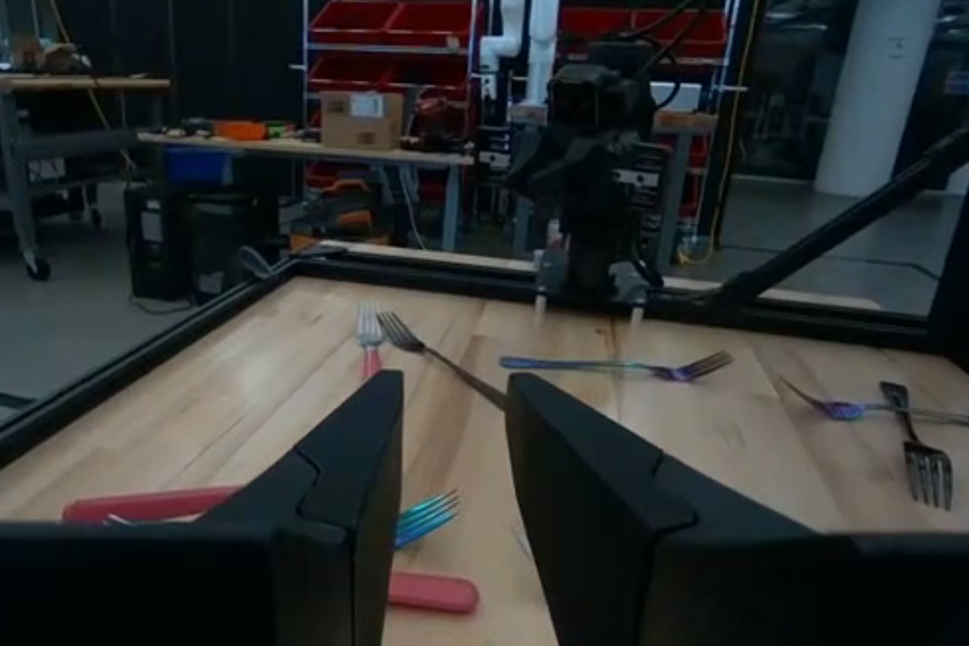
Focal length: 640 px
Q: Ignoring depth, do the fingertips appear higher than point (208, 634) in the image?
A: yes
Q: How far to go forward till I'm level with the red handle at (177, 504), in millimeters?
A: 202 millimeters
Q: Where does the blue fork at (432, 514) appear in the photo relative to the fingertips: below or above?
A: below
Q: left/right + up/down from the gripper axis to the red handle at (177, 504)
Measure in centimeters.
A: left by 14.1 centimeters, then down by 17.9 centimeters
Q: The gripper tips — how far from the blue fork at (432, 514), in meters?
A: 0.263 meters
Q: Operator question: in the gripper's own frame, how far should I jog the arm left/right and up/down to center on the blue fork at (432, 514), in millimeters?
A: right by 3 millimeters, then down by 178 millimeters
